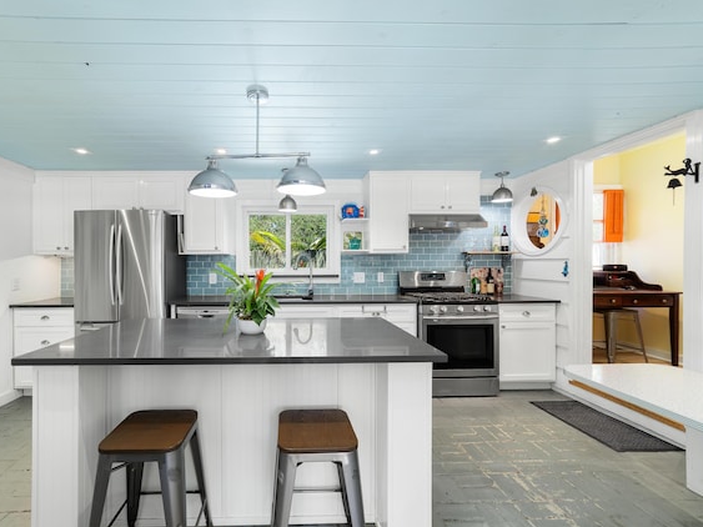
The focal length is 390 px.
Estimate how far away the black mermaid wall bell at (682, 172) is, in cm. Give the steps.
Edges: (664, 176), (700, 162)
Physical size ~ 26.3 cm
Apparent size = sqrt((700 - 664)**2 + (176 - 162)**2) = 39 px
Distance = focal length * physical size / apparent size = 390 * 26.3 / 39 = 263.0 cm
